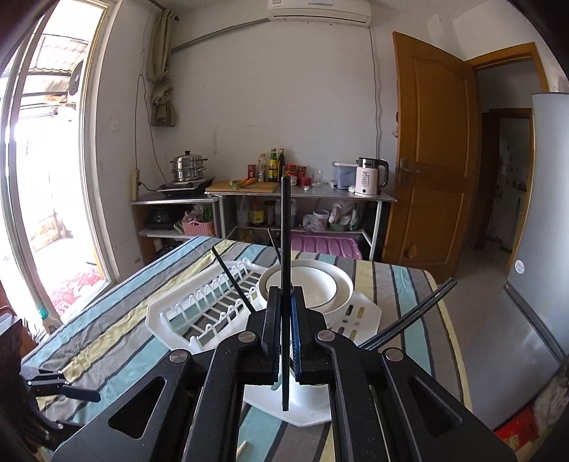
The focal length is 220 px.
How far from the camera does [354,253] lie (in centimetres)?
145.6

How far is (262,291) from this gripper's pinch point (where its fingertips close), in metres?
0.210

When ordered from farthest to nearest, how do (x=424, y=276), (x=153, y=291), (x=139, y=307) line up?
(x=424, y=276) > (x=153, y=291) > (x=139, y=307)

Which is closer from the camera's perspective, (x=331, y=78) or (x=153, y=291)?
(x=153, y=291)

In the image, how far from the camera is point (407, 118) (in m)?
1.100

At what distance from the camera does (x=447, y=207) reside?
130.4cm

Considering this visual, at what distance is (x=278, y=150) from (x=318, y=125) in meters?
0.374

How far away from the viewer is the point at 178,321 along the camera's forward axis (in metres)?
0.333

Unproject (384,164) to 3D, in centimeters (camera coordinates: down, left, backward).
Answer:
(-45.0, -61.5, -116.8)

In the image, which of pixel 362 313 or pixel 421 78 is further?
pixel 421 78

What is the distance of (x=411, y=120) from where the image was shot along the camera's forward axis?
109.9 centimetres

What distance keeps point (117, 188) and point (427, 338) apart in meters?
1.761

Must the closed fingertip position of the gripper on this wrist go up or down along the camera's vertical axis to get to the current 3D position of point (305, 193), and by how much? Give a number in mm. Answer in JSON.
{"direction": "up", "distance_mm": 319}

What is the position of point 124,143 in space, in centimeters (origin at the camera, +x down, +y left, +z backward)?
(-67.9, 113.6, -115.4)

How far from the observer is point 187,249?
0.633m

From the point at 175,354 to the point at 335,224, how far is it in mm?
1648

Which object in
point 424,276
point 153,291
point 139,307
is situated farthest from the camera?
point 424,276

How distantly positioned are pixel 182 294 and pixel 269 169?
137.6 centimetres

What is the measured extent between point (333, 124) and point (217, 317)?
1.606 meters

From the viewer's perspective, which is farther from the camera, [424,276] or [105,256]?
[105,256]

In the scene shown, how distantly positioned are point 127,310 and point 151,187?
1558 mm

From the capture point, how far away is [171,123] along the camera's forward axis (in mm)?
1521

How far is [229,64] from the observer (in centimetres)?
134.7

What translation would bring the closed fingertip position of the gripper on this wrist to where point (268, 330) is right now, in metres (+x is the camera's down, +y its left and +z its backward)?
(0.001, 0.007, 0.046)

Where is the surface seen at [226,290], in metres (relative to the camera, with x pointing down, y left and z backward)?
(0.110, 0.119, -0.443)

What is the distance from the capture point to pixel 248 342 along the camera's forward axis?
0.074m

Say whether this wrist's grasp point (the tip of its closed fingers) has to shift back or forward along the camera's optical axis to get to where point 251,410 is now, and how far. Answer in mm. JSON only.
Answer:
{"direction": "forward", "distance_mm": 84}
